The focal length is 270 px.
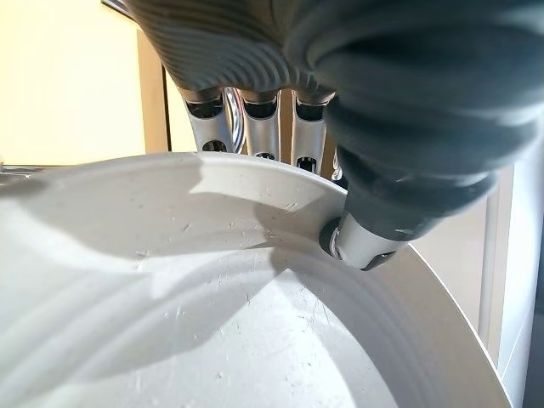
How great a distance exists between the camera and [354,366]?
0.118 metres

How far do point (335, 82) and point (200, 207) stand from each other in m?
0.058

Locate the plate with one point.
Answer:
(212, 323)

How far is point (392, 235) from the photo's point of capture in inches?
3.30

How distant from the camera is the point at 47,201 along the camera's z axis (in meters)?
0.066

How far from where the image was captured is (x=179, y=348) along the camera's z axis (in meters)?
0.093

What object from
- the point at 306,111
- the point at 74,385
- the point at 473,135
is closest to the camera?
the point at 473,135

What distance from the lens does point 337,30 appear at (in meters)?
0.053

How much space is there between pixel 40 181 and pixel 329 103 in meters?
0.074

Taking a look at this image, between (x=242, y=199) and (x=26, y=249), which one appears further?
(x=242, y=199)

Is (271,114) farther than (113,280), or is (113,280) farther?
(271,114)

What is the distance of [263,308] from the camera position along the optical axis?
11.0 centimetres

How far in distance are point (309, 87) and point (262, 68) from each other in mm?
25

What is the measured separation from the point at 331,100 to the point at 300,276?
0.077m

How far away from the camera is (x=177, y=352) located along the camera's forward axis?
3.63 inches

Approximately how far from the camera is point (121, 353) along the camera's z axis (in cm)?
8.6

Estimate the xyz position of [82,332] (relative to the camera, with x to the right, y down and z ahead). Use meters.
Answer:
(-0.060, 0.035, 0.081)

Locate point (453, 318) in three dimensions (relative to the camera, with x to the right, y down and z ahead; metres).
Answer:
(0.082, 0.046, 0.125)
